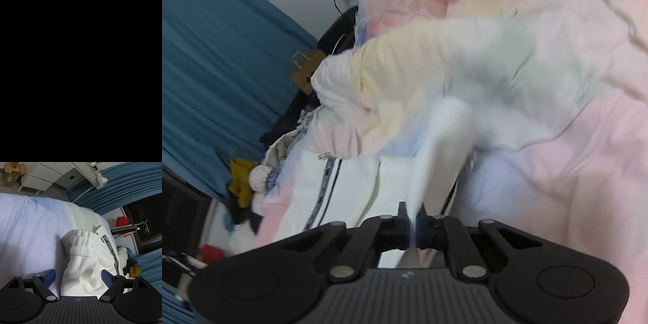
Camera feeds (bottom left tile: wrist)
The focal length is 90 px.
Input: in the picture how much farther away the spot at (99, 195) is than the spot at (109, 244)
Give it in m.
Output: 1.32m
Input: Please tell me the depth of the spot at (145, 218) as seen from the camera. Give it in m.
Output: 1.21m
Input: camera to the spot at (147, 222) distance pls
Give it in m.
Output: 1.65m
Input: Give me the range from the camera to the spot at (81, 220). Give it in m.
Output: 0.37m
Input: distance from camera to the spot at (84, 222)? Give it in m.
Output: 0.39m
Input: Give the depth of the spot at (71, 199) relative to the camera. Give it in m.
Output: 2.02m
